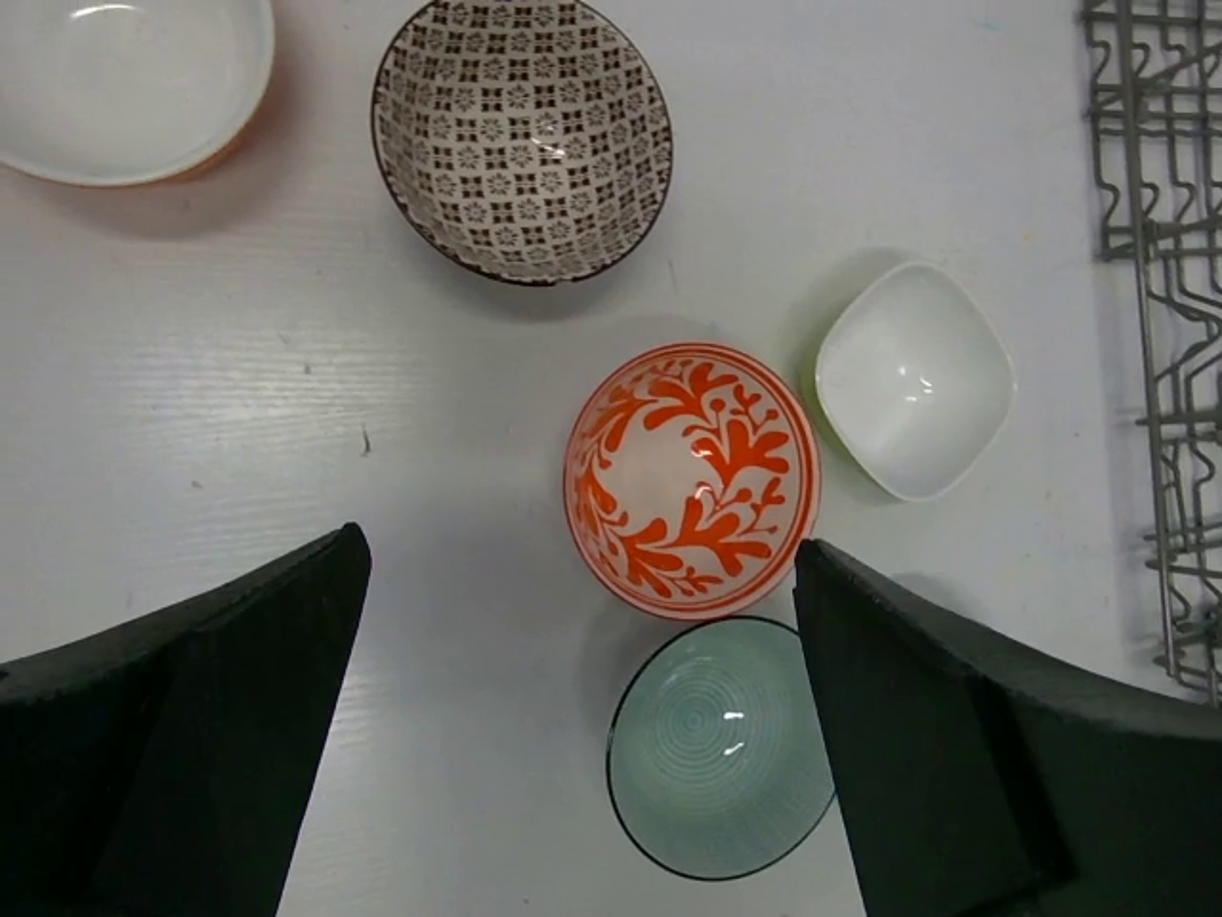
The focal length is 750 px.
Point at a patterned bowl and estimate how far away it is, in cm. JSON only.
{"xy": [524, 148], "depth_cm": 32.0}
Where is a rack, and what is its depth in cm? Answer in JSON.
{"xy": [1156, 48], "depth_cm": 45.7}
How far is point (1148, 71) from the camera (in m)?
0.456
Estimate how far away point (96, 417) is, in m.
0.297
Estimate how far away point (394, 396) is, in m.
0.329
